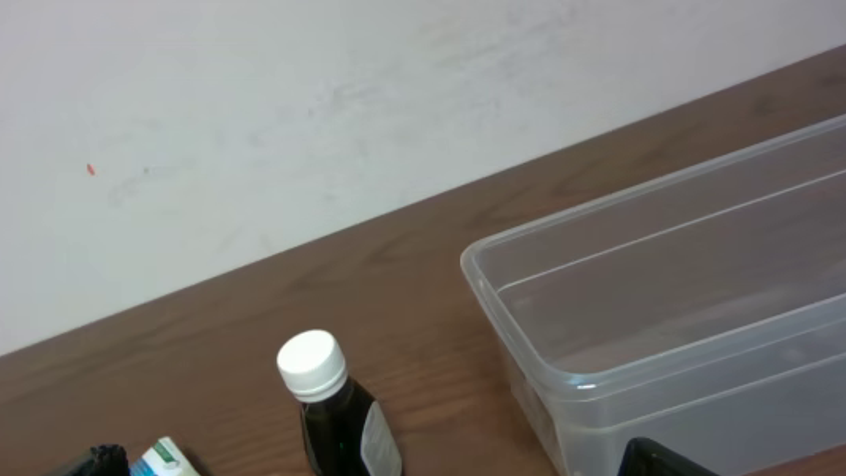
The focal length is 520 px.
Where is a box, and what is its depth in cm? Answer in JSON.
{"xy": [672, 294], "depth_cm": 33.6}
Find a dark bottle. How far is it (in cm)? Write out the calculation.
Pixel: (350, 443)
Edge pixels: (306, 445), (381, 412)
Span in the image = √((381 − 306)² + (445 − 412)²) = 82 px
Real span ≈ 4.3 cm
Distance from the camera = focal length × real span / span in the image = 520 × 4.3 / 82 = 27.3 cm
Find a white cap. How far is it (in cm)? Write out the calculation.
Pixel: (312, 358)
Edge pixels: (297, 334), (327, 395)
Span in the image = √((327 − 297)² + (395 − 334)²) = 68 px
Real span ≈ 3.3 cm
Distance from the camera = focal length × real span / span in the image = 520 × 3.3 / 68 = 25.2 cm
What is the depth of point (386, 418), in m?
0.35
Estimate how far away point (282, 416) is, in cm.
38.0
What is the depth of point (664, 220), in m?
0.31
